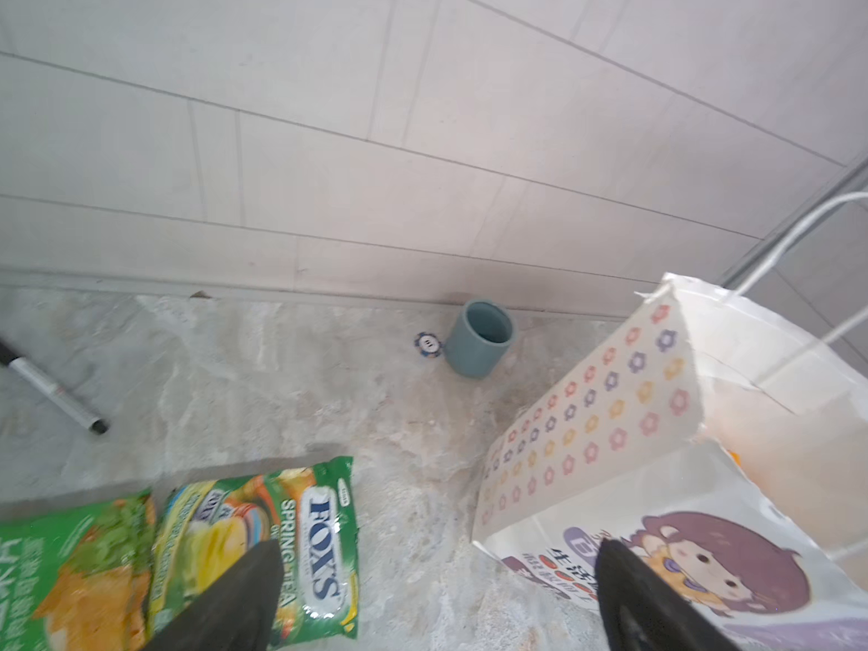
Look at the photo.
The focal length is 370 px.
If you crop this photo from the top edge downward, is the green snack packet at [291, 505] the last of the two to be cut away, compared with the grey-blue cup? yes
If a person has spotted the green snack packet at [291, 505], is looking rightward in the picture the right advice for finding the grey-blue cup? yes
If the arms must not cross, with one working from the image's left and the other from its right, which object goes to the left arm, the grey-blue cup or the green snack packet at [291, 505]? the green snack packet
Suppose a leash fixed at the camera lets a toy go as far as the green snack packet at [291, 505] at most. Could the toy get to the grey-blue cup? no
